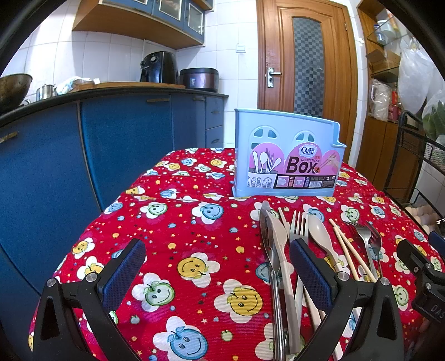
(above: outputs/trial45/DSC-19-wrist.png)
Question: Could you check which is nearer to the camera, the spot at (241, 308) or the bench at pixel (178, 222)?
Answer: spot at (241, 308)

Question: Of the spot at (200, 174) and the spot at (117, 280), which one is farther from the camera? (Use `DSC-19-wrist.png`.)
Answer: spot at (200, 174)

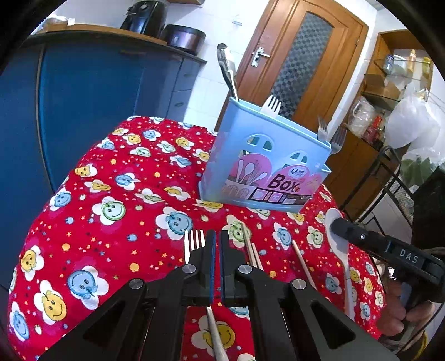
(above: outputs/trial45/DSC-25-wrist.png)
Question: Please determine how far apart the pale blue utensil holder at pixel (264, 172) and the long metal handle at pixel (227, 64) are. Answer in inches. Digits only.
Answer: 6.3

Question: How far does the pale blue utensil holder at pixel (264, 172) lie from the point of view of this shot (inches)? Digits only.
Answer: 8.1

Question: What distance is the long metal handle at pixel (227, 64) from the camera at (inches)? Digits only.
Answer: 7.6

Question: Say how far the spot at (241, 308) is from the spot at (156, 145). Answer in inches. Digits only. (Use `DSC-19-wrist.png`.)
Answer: 28.2

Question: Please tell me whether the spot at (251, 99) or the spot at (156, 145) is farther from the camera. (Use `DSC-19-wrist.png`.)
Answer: spot at (251, 99)

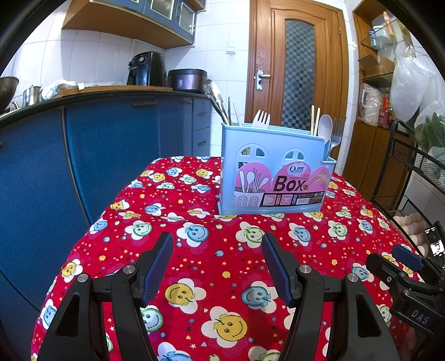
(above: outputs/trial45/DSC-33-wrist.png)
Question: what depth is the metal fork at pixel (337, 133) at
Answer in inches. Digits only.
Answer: 9.5

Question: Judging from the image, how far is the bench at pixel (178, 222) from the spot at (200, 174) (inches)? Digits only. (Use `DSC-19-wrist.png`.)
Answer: 6.9

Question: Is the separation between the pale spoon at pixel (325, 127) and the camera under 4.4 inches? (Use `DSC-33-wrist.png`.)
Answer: No.

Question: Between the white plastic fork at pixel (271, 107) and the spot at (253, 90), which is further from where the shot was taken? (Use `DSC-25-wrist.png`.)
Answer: spot at (253, 90)

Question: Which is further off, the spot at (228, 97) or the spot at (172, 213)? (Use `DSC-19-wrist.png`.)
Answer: spot at (228, 97)

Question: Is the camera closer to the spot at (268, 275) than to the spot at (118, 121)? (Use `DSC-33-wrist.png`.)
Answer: Yes.

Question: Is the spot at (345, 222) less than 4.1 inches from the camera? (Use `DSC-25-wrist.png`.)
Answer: No.

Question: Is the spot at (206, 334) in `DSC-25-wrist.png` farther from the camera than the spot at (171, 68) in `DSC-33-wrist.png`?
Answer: No.

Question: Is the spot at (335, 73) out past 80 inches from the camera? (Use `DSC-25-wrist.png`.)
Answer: No.

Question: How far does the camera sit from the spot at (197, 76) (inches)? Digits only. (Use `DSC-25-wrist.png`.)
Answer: 46.2

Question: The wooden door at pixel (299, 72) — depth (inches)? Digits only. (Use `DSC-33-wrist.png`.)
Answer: 40.2

